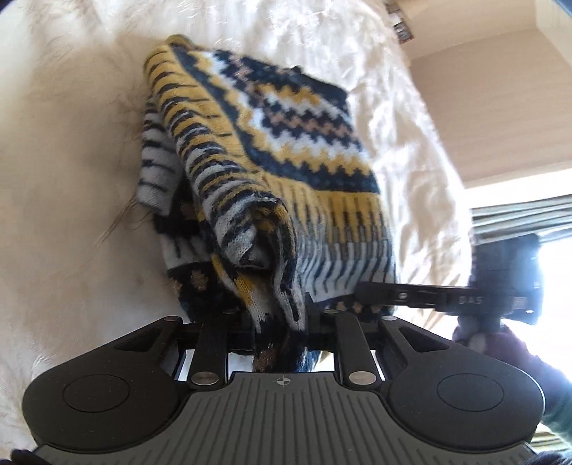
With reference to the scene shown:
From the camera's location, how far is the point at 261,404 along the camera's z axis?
0.05 m

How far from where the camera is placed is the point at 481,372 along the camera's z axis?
0.05 metres

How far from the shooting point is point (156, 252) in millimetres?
138

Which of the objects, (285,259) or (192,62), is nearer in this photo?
(285,259)

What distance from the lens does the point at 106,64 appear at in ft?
0.38

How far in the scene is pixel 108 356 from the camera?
6.2cm

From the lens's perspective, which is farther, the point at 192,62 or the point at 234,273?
the point at 192,62

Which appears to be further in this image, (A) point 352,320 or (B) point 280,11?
(B) point 280,11

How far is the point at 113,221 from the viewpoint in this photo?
0.394 feet

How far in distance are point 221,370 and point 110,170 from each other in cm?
12.2

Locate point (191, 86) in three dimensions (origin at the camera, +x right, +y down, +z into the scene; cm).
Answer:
(-5.4, -9.0, 13.0)

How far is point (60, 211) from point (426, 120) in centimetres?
112.0

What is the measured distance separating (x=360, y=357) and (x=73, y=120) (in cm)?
17.8

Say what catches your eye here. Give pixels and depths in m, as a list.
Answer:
- striped sleeve (157, 172): 0.133 m

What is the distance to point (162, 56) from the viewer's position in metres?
0.12

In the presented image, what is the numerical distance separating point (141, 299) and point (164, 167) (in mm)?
73

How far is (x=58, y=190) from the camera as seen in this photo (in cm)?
9.8

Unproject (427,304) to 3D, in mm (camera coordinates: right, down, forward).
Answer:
(114, 51, 187)
